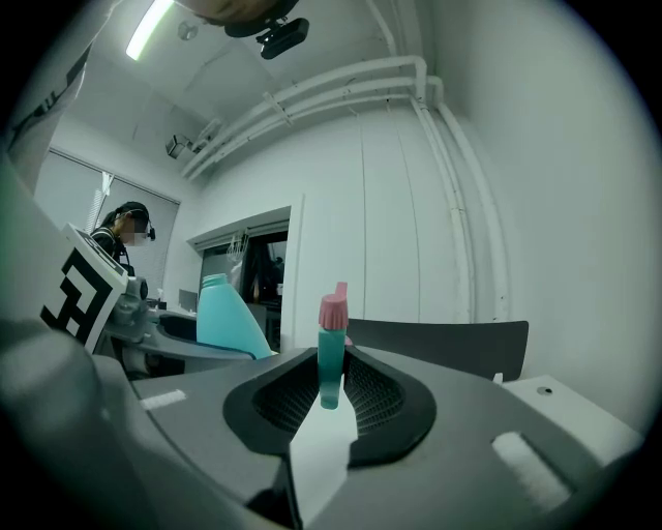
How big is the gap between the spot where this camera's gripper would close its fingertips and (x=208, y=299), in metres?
0.12

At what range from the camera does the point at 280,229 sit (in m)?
1.37

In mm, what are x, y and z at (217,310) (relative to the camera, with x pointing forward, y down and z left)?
(126, 42, 108)

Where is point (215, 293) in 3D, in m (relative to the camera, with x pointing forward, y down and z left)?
(0.133, 0.027, 0.115)

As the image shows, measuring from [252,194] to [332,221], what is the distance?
98.4 cm

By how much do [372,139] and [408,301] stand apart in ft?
4.01

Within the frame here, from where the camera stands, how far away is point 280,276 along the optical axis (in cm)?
163.2

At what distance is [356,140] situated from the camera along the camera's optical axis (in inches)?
42.22

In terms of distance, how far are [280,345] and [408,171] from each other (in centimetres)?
145.3

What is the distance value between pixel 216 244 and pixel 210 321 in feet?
7.16

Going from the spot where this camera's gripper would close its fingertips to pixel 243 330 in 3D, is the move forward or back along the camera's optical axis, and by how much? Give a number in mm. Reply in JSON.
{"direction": "forward", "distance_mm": 24}

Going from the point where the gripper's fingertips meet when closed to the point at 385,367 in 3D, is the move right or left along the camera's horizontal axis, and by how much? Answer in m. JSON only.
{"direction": "right", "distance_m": 0.034}

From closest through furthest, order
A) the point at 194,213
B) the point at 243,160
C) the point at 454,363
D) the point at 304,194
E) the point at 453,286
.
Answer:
the point at 454,363 → the point at 453,286 → the point at 304,194 → the point at 243,160 → the point at 194,213

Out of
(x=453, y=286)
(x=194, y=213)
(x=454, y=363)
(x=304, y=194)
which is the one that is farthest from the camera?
(x=194, y=213)

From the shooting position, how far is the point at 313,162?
1182 mm

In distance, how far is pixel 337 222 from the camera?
3.281 ft

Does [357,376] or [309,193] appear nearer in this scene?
[357,376]

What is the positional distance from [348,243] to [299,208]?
48.2 centimetres

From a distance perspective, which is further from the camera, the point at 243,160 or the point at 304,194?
the point at 243,160

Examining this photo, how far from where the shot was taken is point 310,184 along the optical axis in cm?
114.1

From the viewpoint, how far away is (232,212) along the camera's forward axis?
1.48 m

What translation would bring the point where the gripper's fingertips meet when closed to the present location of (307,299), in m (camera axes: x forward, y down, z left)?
(0.877, 0.165, 0.147)

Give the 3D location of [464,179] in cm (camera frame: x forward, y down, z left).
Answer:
(72.8, -54.0, -83.5)

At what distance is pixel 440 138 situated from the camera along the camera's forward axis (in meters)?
0.75

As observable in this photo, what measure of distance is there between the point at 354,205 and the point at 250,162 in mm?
1548

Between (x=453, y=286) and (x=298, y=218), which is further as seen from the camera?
(x=298, y=218)

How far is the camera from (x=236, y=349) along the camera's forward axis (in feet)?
0.39
